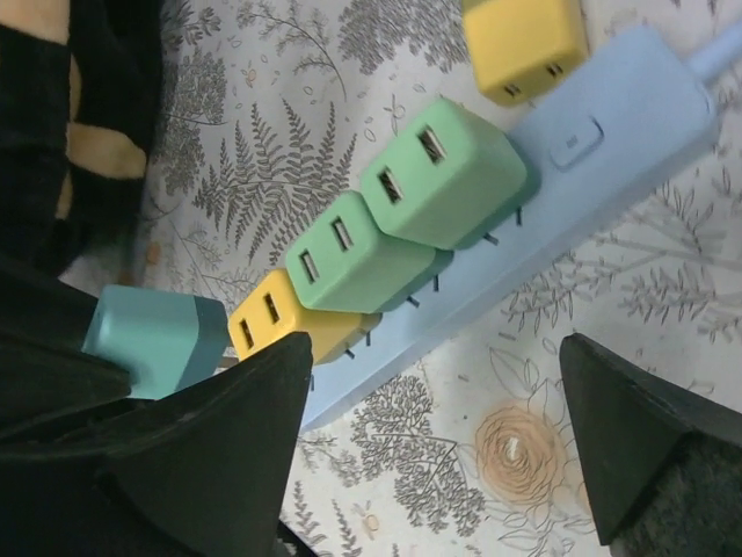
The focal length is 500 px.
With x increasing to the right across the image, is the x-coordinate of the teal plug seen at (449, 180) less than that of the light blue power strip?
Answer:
Yes.
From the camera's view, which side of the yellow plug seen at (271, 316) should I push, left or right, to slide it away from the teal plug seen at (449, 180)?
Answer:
Right.
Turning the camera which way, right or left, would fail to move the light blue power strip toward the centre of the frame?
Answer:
Left.
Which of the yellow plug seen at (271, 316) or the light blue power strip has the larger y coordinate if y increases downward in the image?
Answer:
The yellow plug.
